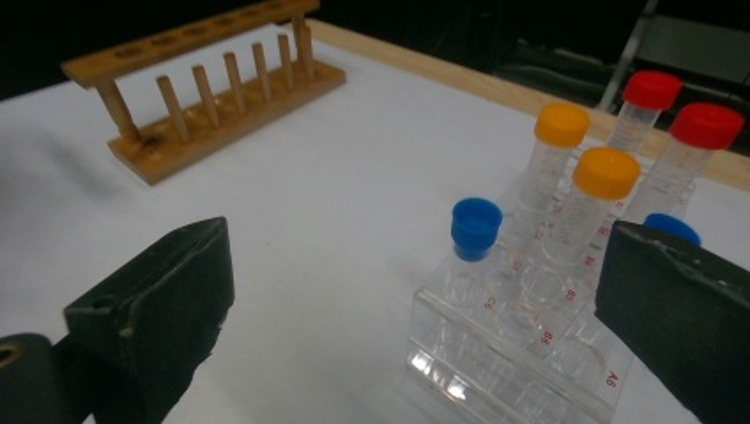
Guess the length of the blue cap located at (478, 216). Round it. Say it as you would aloud.
Two centimetres.

Need depth of the red cap located at (706, 126) from the camera. Round it. Say it as you would aloud.
Fifteen centimetres.

